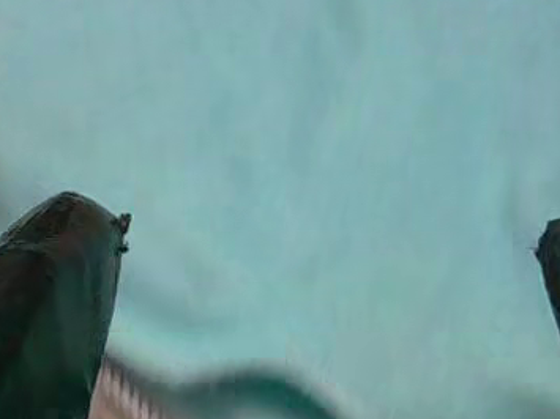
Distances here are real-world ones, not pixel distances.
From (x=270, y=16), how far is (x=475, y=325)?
170 millimetres

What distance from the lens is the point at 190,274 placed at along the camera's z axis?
0.695ft

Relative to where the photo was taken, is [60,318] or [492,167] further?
[492,167]

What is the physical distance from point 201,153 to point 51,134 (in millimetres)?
73

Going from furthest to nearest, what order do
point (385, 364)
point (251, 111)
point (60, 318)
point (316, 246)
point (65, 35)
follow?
point (65, 35), point (251, 111), point (316, 246), point (385, 364), point (60, 318)

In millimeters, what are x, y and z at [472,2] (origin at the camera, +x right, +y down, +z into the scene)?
(79, -85, 264)

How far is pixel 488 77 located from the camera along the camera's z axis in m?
0.238

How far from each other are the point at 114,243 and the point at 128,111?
183mm

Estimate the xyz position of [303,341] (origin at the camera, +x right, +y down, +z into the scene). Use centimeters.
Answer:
(0.7, 3.8, 18.9)

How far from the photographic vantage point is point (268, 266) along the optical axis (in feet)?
0.676

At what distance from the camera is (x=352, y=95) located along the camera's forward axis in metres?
0.248

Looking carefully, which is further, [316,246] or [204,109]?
[204,109]

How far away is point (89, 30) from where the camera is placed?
12.34 inches

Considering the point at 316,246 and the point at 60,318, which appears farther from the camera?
the point at 316,246

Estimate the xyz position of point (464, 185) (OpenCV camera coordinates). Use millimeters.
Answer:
(60, -8, 211)

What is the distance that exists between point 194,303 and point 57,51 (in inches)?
6.64

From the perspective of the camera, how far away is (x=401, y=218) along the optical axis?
0.208 m

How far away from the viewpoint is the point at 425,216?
0.206 m

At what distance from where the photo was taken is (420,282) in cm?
19.0

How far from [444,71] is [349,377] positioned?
126 mm

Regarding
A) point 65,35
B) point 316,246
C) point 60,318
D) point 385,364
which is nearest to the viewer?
point 60,318

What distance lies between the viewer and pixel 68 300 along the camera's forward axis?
0.251 feet
